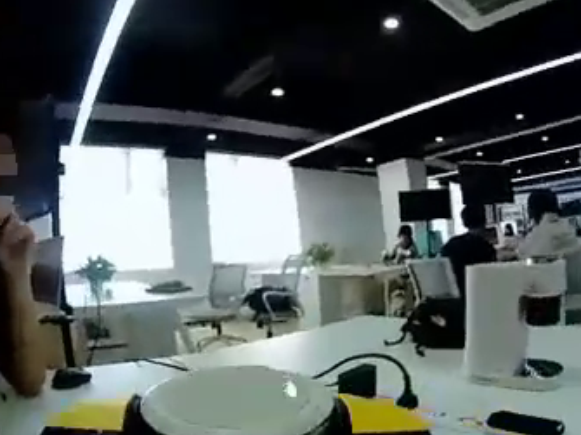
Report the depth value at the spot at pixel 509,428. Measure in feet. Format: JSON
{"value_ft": 1.2}
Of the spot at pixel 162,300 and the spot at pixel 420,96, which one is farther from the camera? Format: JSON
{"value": "spot at pixel 420,96"}
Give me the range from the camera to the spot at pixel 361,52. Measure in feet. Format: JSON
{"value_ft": 11.5}
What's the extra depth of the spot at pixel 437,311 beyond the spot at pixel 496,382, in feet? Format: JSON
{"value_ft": 1.0}
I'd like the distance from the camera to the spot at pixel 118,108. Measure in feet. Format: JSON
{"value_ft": 13.1}
